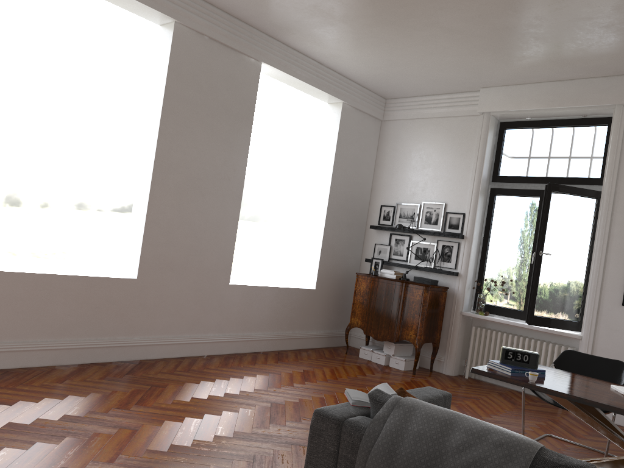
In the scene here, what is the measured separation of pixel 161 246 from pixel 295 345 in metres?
2.68

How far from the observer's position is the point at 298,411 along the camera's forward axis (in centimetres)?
488

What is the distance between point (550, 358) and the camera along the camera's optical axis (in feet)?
22.2

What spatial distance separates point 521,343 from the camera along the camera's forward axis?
701cm

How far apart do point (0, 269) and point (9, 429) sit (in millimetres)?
1846

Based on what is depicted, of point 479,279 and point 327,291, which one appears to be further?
point 327,291

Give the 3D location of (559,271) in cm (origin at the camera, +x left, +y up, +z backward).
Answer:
(-304, -31, -662)

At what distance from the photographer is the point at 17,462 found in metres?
3.14

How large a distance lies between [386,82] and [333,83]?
30.9 inches

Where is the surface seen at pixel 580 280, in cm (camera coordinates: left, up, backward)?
(-331, -43, -666)

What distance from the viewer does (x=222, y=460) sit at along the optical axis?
11.7 ft

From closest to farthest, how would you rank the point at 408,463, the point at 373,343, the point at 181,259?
1. the point at 408,463
2. the point at 181,259
3. the point at 373,343

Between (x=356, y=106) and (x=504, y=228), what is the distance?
2.79 m

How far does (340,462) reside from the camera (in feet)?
8.92

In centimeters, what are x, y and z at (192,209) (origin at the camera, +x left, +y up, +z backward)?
(137, 42, -618)

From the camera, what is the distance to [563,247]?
261 inches

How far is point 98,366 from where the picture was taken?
537 cm

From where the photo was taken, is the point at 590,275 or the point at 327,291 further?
the point at 327,291

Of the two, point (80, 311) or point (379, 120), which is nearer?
point (80, 311)

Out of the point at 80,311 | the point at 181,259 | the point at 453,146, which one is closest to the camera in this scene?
the point at 80,311

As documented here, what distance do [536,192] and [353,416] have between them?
5.43m

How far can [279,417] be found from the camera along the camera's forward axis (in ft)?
15.2

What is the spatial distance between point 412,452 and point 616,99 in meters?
5.61
